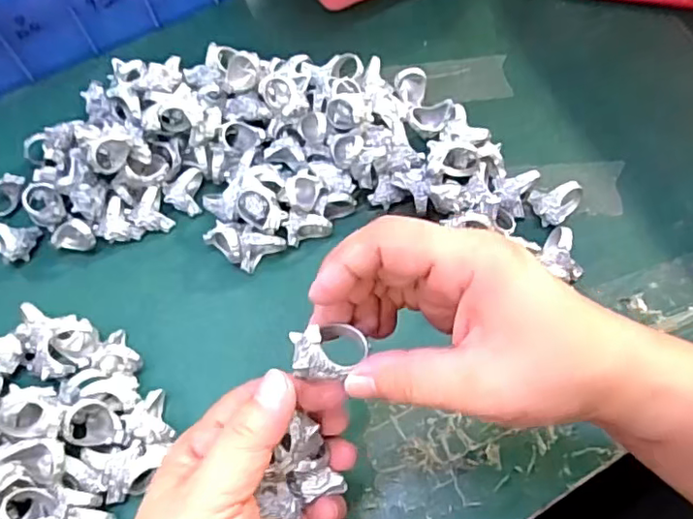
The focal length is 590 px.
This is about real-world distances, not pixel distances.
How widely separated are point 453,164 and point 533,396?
21.2 centimetres

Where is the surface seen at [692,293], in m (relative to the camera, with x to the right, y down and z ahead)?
(0.208, 0.021, 0.350)

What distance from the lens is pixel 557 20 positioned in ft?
1.53

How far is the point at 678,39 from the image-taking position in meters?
0.45

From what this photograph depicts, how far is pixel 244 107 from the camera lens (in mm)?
421

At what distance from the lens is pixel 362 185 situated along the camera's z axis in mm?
388

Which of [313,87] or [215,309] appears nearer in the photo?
[215,309]

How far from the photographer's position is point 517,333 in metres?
0.20

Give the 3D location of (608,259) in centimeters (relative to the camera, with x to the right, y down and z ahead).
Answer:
(16.3, 0.0, 36.4)

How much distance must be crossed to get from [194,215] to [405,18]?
242 mm

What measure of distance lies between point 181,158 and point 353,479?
0.24m

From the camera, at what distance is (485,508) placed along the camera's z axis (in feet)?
1.00

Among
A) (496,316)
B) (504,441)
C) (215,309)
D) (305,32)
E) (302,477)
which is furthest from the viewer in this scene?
(305,32)

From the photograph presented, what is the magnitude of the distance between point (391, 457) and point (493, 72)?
0.29 meters

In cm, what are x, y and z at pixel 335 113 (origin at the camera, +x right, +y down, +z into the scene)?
(-0.7, -9.7, 39.6)

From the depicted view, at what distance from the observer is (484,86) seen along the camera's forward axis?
0.44 meters

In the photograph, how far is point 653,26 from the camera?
0.45 meters

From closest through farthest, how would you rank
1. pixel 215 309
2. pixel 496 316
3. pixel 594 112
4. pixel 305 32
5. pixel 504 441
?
pixel 496 316, pixel 504 441, pixel 215 309, pixel 594 112, pixel 305 32

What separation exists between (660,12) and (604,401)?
1.259 feet

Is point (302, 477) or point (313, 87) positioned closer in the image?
point (302, 477)

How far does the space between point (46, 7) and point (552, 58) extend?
389 millimetres

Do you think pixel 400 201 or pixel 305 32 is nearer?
pixel 400 201

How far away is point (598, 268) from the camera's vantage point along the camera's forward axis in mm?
363
